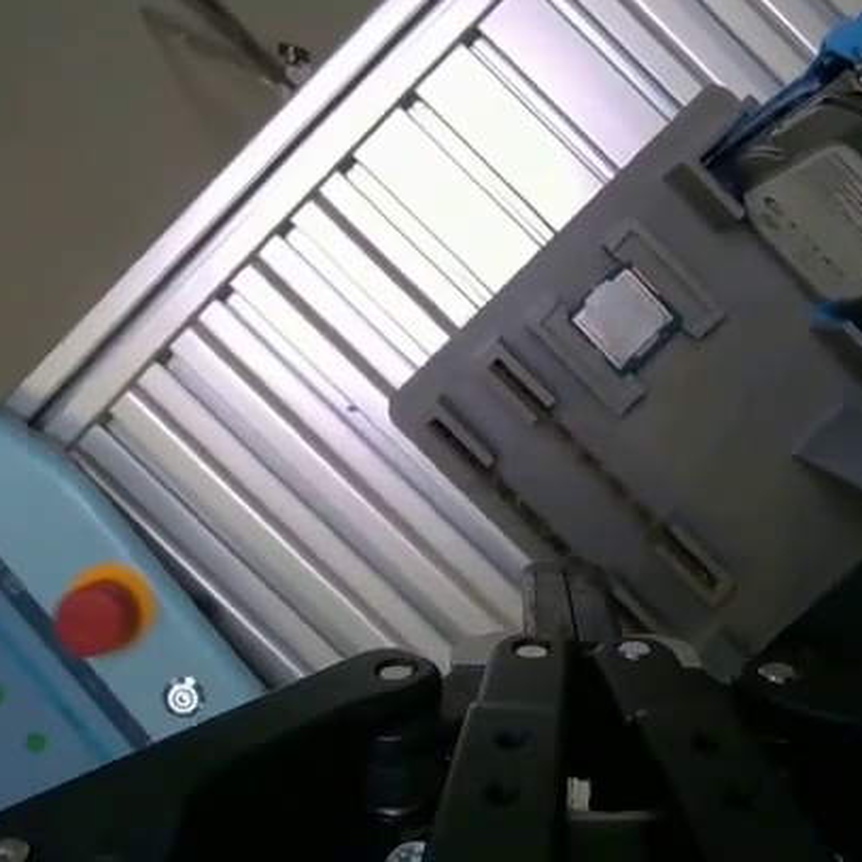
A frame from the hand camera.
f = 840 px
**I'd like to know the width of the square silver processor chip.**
1.3 in

